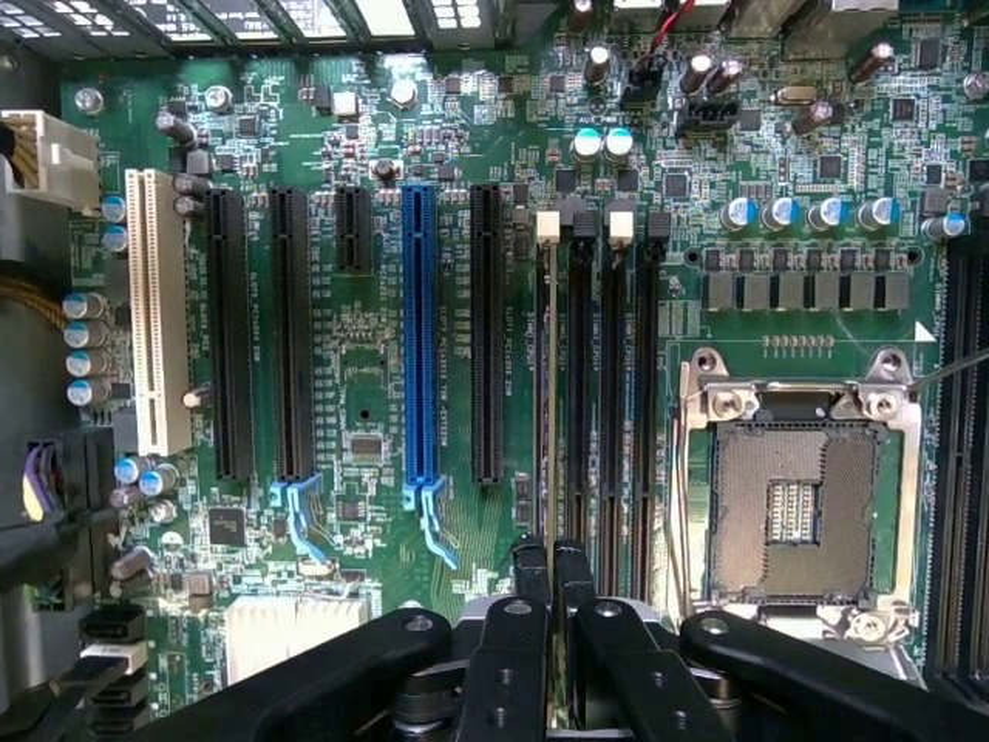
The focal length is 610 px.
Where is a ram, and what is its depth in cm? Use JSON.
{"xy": [550, 388], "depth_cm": 18.5}
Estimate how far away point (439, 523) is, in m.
0.19
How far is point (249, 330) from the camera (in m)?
0.19
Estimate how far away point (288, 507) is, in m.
0.20
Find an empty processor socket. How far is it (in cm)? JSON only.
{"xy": [796, 504], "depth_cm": 18.9}
